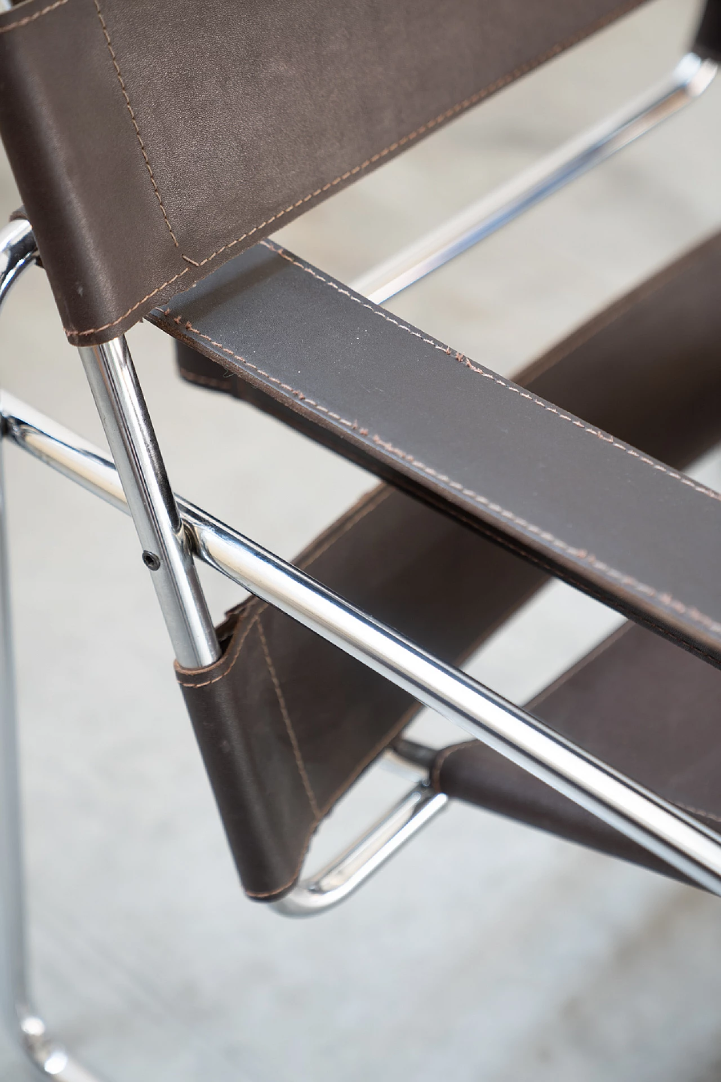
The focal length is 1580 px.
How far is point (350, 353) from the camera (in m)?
0.686
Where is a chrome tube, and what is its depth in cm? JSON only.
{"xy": [149, 502], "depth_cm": 70.3}
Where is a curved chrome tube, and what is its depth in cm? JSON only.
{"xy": [363, 855], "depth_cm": 84.1}
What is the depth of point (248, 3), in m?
0.698
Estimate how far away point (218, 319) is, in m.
0.697
